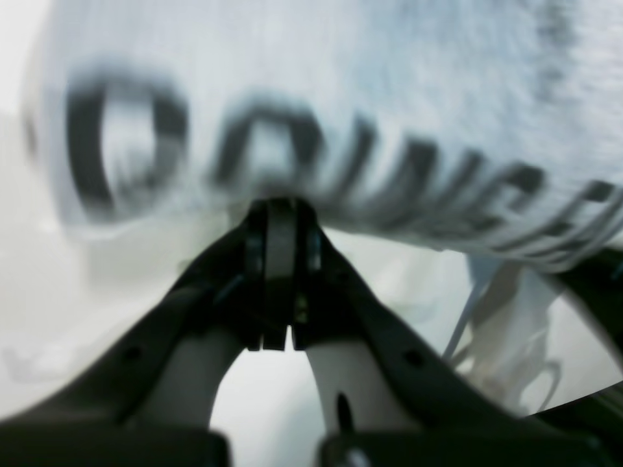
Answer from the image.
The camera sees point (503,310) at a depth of 29 centimeters.
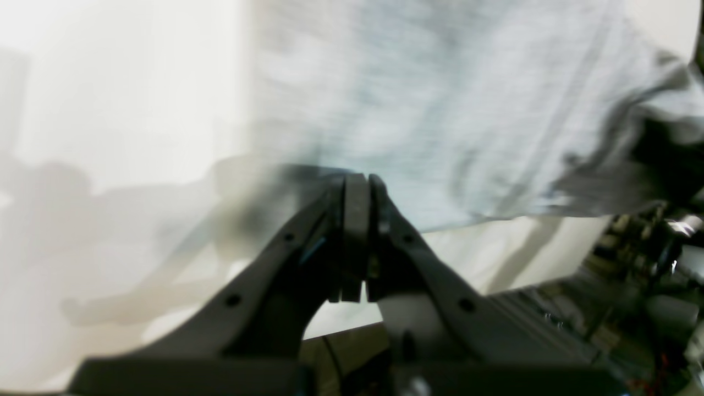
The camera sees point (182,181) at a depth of 14 centimeters.
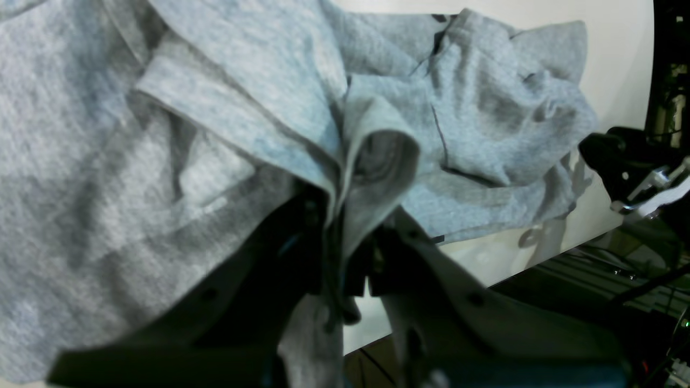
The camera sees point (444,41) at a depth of 19 centimeters.
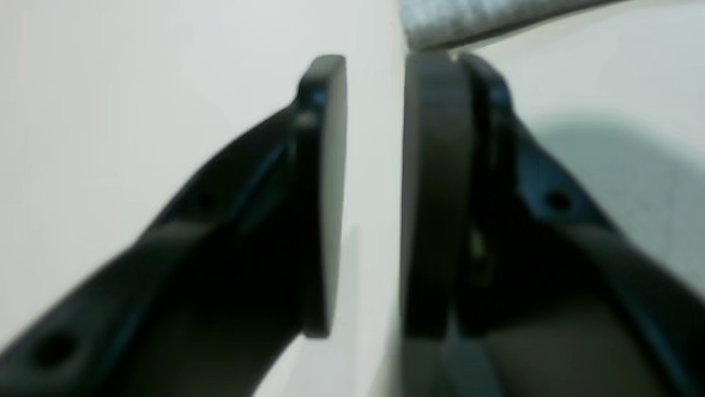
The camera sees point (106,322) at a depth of 7 centimeters.
